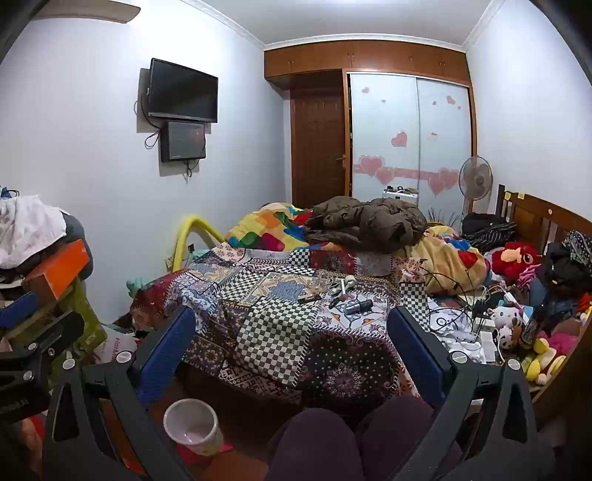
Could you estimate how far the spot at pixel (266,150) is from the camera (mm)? 2683 mm
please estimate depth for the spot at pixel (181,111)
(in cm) 127.3 cm
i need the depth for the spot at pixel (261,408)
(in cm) 74.8 cm
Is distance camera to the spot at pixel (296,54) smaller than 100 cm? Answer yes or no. no
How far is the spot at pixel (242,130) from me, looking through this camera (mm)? 2149 mm
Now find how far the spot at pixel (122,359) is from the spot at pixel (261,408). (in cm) 91.9 cm
